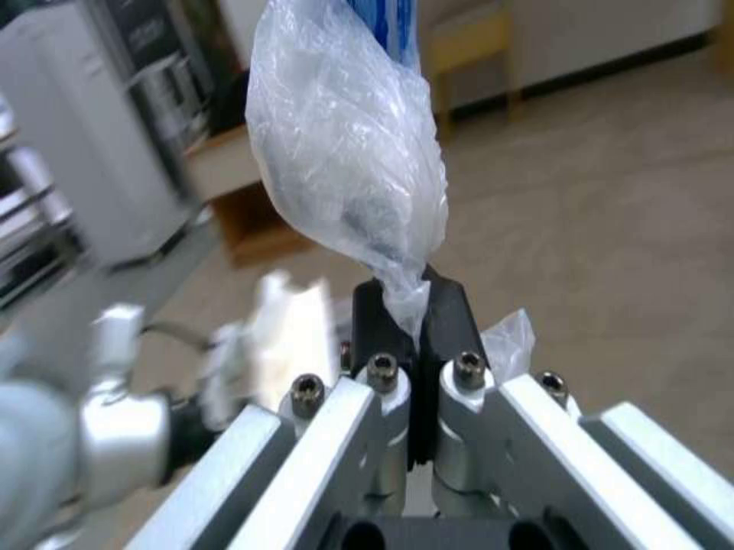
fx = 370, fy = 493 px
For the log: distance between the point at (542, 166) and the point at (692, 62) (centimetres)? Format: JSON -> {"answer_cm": 72.9}
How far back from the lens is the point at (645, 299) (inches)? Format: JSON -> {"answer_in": 32.0}
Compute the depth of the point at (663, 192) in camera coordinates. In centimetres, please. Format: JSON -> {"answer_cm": 102.0}
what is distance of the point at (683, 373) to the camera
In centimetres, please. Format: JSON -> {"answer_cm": 67.7}
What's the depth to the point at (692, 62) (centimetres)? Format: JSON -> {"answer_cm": 145.9}
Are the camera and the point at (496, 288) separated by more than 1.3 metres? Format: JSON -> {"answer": false}
